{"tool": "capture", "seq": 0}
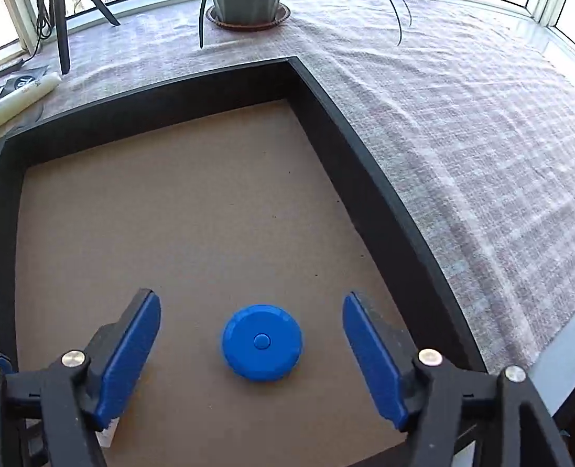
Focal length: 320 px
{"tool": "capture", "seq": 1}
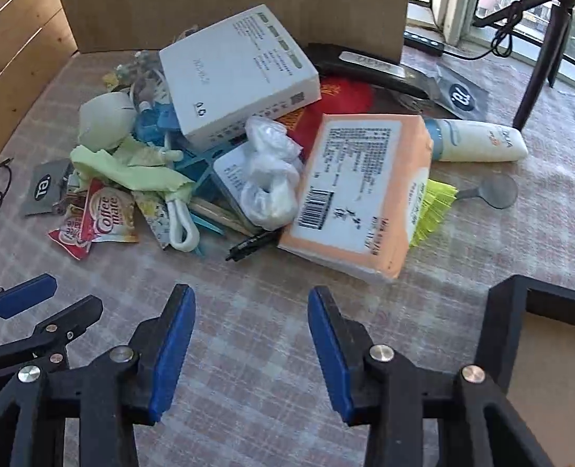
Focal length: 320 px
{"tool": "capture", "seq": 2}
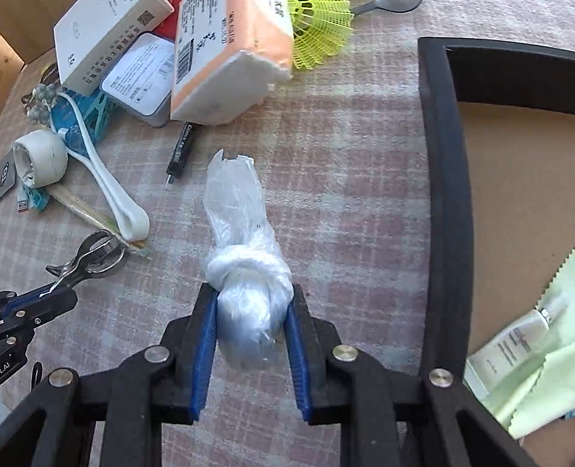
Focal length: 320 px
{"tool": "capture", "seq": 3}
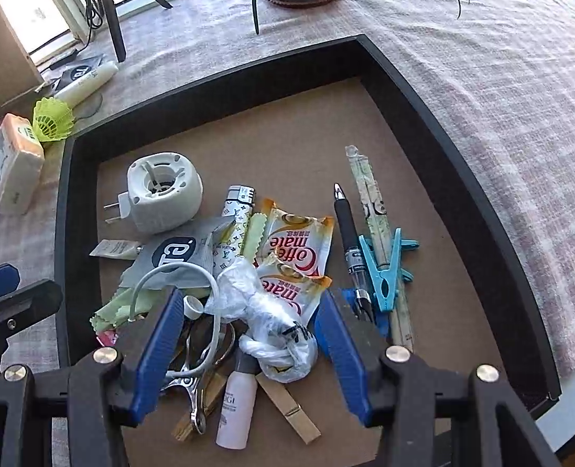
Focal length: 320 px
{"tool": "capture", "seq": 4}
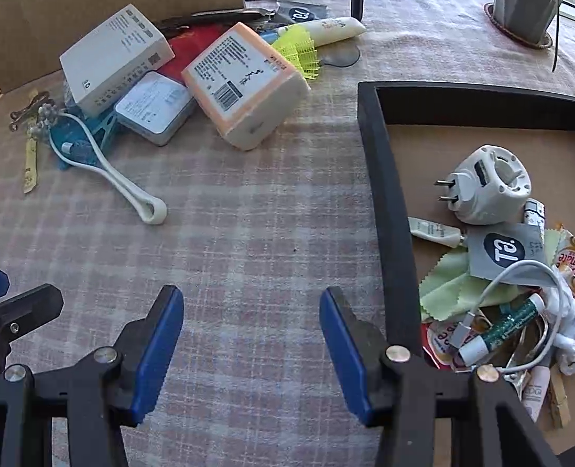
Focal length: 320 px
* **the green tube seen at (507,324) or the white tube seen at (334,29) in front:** The green tube
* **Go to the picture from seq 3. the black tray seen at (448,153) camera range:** 20.1 cm
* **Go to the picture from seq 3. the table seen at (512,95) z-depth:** 27.4 cm
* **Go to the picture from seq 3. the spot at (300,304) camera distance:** 20.5 cm
